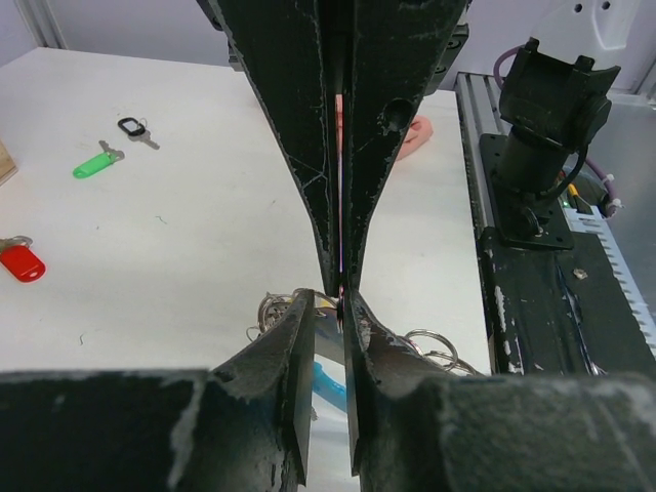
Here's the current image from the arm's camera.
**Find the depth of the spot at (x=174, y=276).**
around 342 mm

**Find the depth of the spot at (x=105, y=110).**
around 533 mm

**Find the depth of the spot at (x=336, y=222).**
around 126 mm

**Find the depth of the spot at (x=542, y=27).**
around 330 mm

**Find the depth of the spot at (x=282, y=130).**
around 101 mm

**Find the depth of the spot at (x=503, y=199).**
around 417 mm

